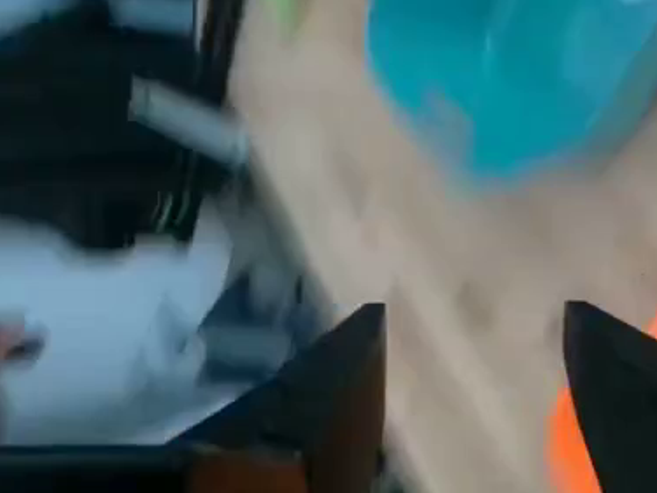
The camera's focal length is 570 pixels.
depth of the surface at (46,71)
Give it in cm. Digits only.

65.8

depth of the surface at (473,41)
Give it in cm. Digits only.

30.6

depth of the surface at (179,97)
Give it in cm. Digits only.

73.6

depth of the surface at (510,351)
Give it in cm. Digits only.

32.9

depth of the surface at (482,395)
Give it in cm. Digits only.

35.2

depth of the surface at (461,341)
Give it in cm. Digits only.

36.8

